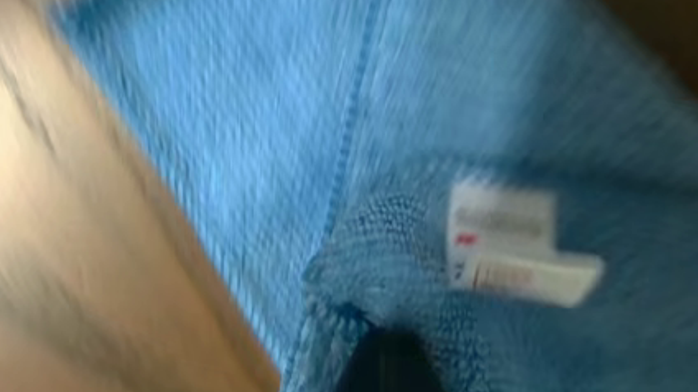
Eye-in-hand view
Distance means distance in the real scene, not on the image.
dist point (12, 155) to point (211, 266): 0.04 metres
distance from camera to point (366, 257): 0.11 metres
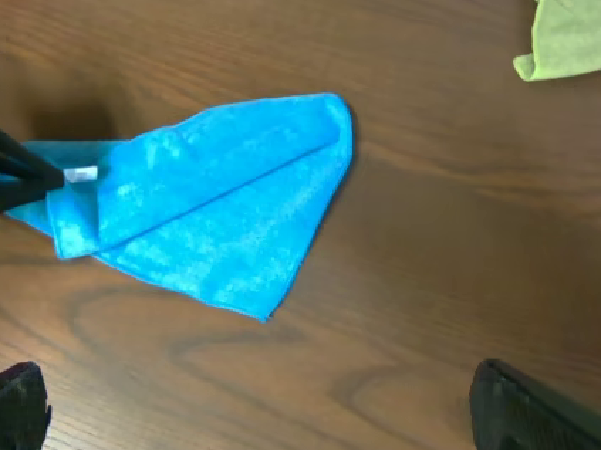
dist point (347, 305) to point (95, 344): 0.21 metres
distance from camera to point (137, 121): 0.45 metres
